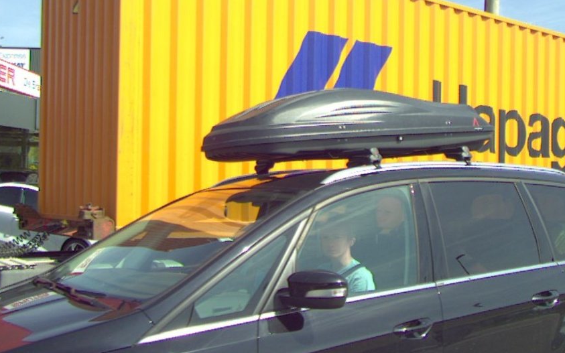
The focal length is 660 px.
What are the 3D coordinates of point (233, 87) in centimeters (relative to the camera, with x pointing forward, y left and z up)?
(663, 49, 86)

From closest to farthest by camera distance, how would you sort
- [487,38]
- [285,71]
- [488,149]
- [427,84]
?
[488,149] < [285,71] < [427,84] < [487,38]

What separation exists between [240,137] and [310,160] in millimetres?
2819

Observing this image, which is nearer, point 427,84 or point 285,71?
point 285,71

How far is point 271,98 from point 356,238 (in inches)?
152

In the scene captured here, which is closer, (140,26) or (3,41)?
(3,41)

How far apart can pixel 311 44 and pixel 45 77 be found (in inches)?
117

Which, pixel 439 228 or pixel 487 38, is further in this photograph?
pixel 487 38

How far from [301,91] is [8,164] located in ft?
10.4

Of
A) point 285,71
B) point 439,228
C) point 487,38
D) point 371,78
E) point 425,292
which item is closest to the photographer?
point 425,292

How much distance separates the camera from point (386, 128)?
12.7 feet

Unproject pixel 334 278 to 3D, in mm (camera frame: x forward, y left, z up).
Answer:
(4269, -331, -640)

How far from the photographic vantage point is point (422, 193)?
3.53 metres

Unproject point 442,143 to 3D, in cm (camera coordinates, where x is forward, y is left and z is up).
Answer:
(409, -98, 20)

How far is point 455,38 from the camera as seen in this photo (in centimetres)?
876

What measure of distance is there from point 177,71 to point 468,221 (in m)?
3.55

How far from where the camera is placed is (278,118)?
6.98 metres

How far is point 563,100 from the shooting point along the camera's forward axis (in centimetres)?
1028

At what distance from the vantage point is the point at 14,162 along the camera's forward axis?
214 inches

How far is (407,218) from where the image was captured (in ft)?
12.4

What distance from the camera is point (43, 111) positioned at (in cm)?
560

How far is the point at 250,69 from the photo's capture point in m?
6.82

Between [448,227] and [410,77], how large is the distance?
10.8 ft
